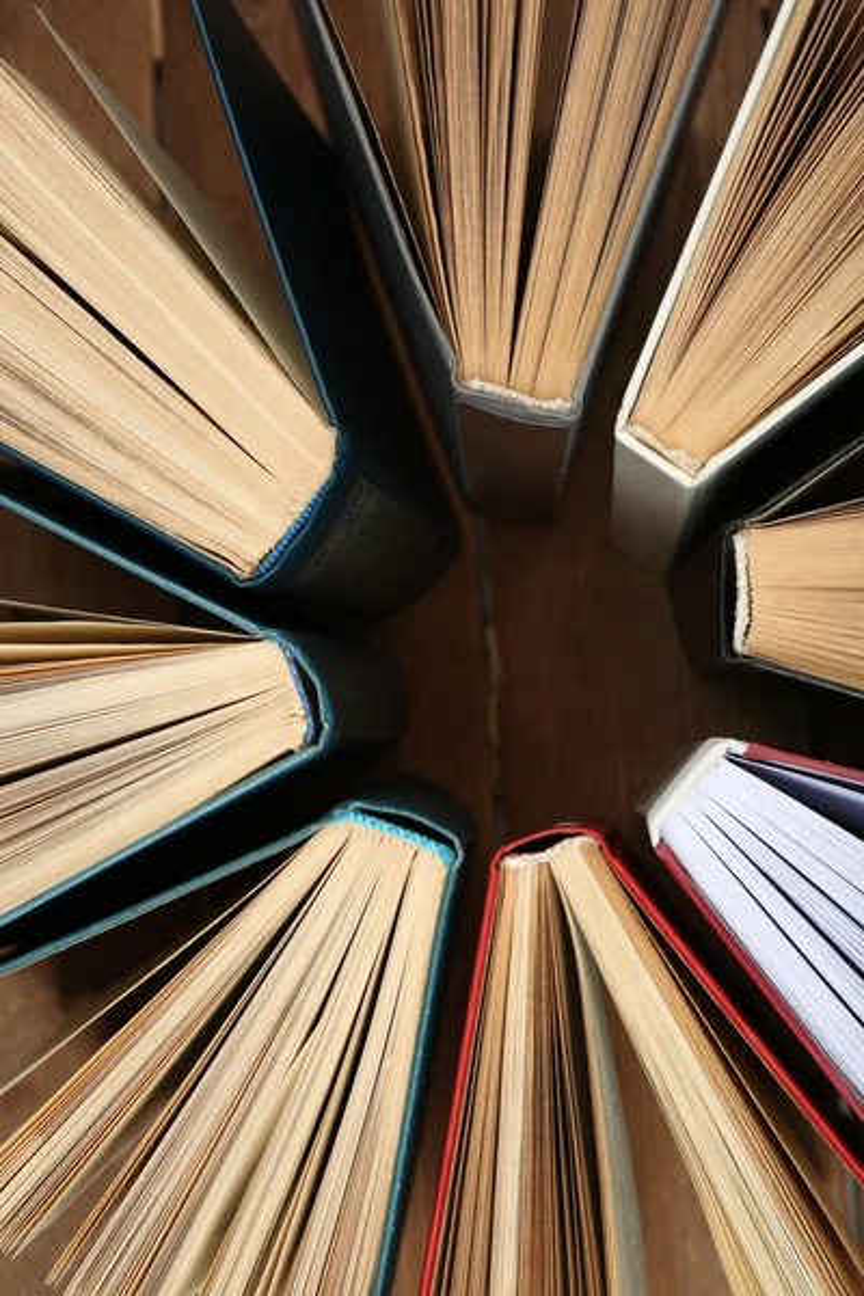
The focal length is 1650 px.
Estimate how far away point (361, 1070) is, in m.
0.45
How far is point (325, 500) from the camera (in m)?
0.44
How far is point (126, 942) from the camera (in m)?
0.55
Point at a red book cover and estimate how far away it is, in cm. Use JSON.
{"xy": [471, 1031], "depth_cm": 44.5}
